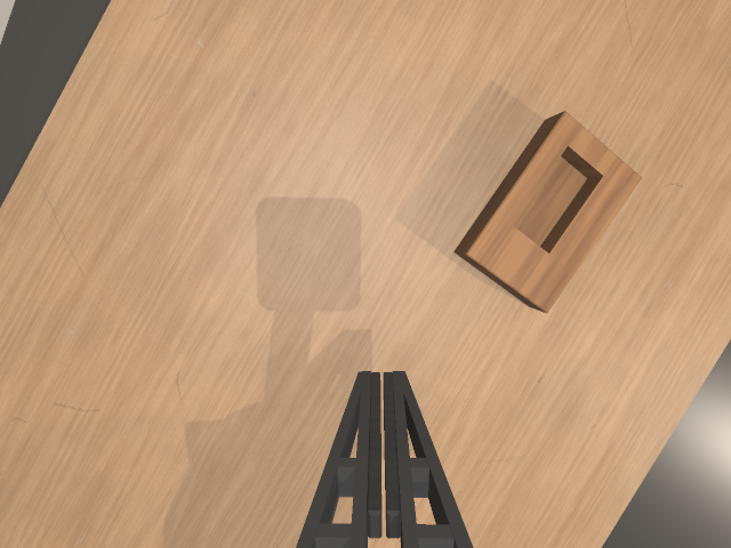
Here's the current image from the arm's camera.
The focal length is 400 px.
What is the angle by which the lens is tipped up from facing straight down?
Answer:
~11 degrees
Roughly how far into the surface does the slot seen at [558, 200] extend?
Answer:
~9 mm
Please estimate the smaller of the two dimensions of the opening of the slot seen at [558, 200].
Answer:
~19 mm
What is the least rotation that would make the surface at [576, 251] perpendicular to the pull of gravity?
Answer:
~0 degrees
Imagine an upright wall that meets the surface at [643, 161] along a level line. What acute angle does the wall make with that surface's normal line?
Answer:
~0 degrees
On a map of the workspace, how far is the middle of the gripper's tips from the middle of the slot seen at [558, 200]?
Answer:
~91 mm
